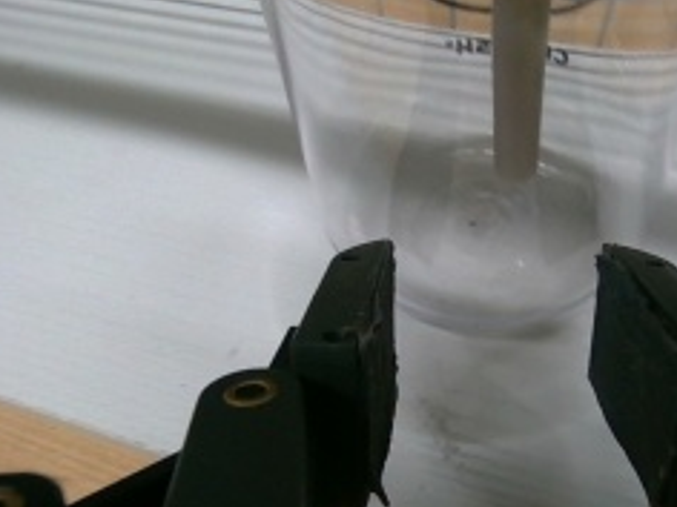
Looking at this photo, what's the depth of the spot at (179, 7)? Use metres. Roughly 0.228 metres
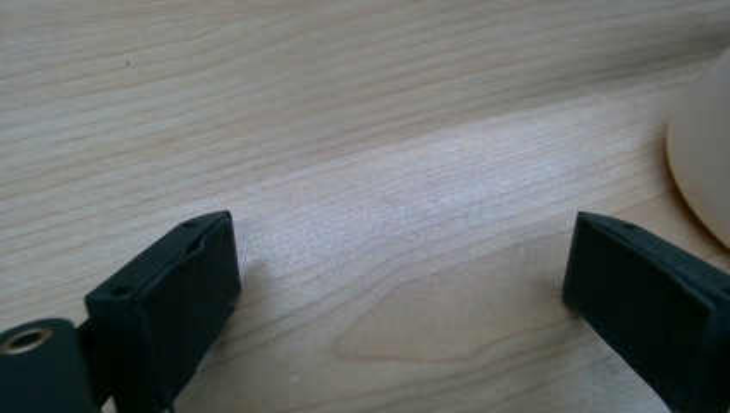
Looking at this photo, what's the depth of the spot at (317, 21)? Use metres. Roughly 0.150 metres
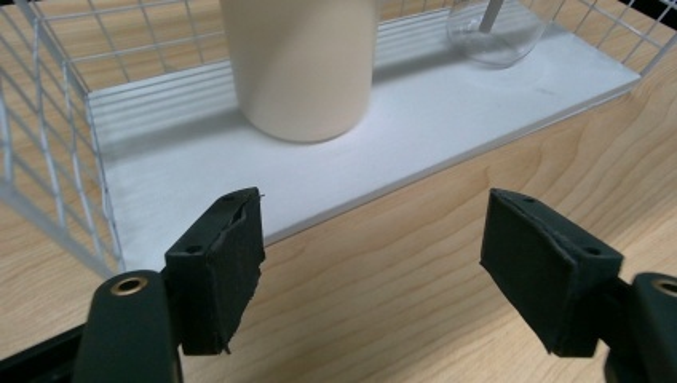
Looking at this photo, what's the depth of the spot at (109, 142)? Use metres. Roughly 0.204 metres
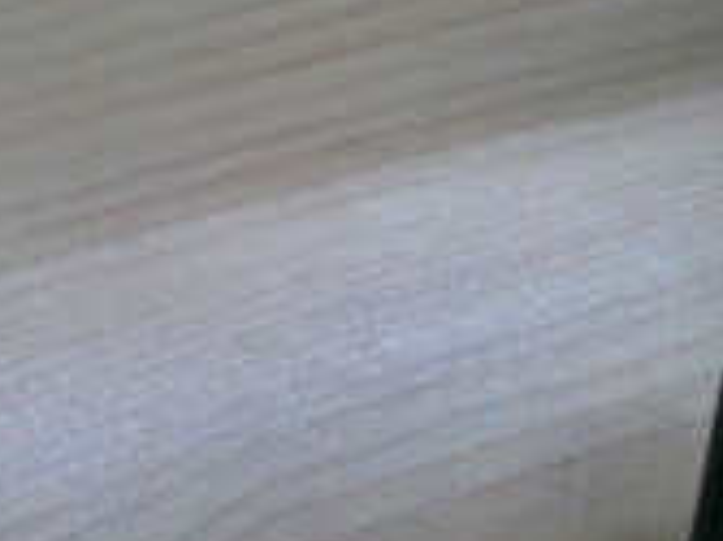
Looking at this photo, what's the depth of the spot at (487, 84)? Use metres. Roughly 0.140 metres
